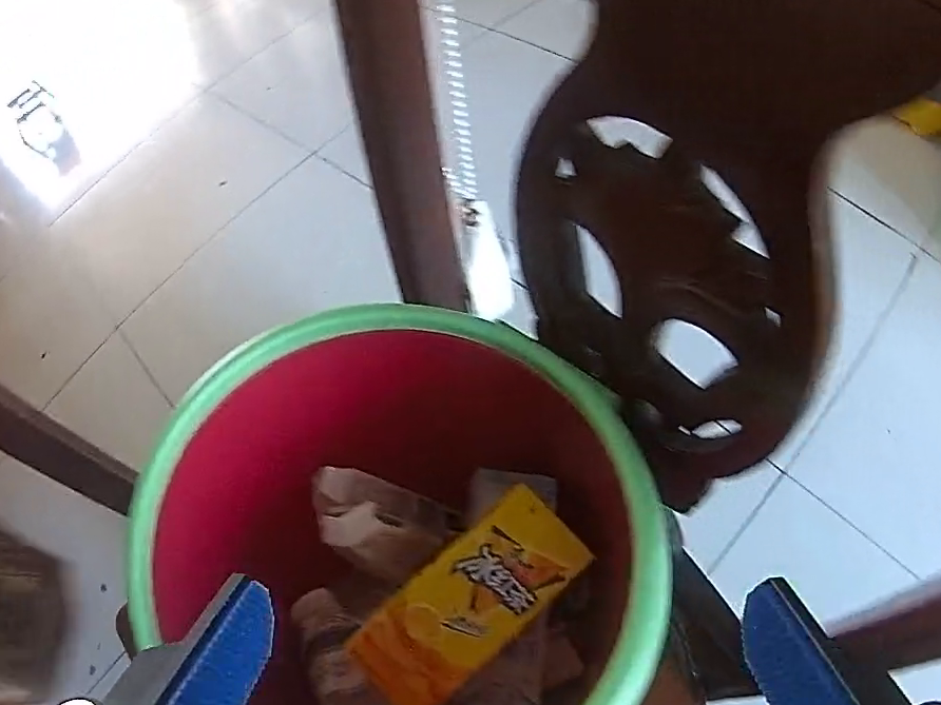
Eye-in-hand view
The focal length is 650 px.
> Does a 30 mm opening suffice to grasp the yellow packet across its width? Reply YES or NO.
NO
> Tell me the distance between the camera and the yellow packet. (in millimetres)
336 mm
